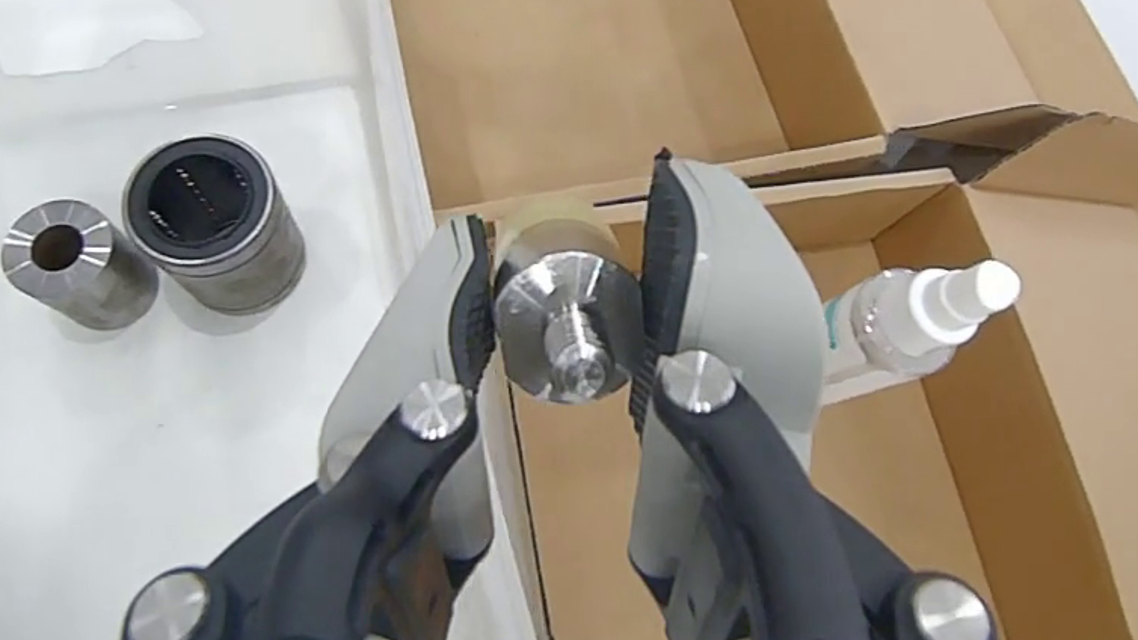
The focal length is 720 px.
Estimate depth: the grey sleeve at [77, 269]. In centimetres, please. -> Maybe 25.5cm.
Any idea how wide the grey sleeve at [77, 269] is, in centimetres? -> 3.6cm
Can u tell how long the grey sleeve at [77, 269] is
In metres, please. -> Looks like 0.059m.
